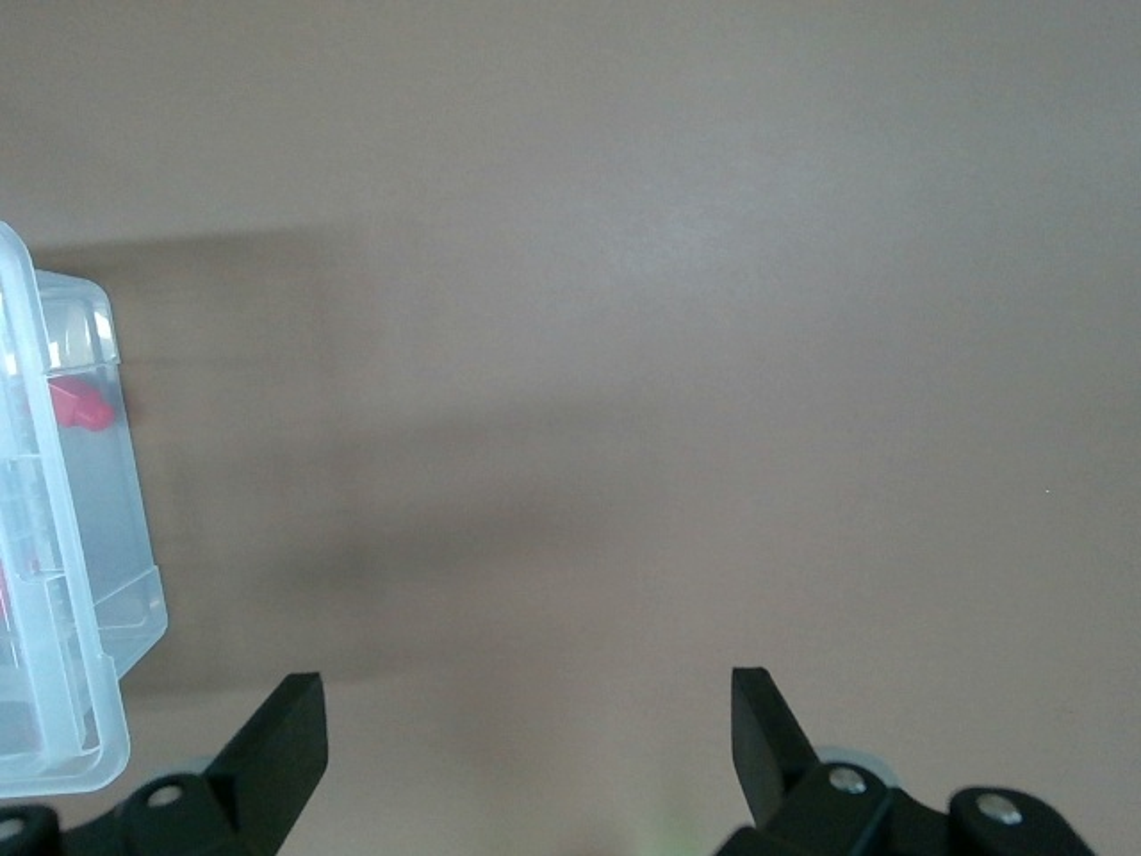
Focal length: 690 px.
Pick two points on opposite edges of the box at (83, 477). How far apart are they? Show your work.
Physical size ≈ 40.1 cm
Edge pixels: (83, 280), (83, 790)
Size in pixels = 790 - 280 = 510 px
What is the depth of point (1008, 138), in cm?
56.3
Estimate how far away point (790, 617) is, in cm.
64.0
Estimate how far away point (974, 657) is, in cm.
64.4
